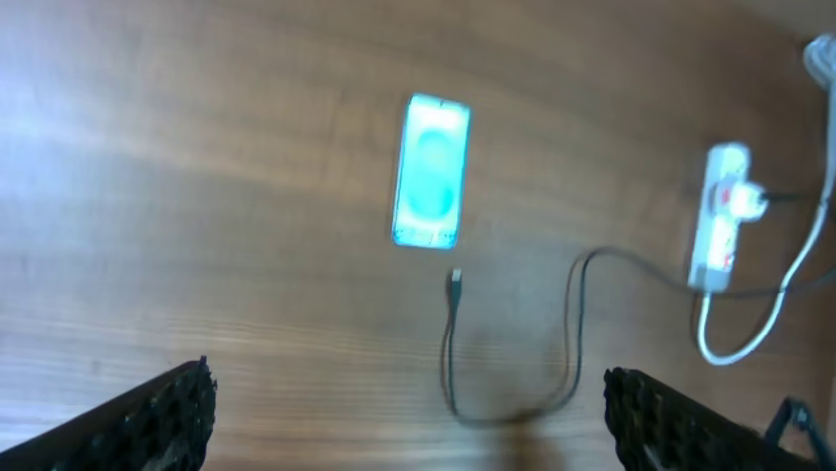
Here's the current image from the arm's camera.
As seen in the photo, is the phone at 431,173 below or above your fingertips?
above

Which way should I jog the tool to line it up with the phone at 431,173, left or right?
right

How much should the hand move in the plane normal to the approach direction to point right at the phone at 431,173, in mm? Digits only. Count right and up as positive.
[13, -60]

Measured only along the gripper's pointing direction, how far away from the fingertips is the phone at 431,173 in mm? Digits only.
346

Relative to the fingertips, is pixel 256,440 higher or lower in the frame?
lower

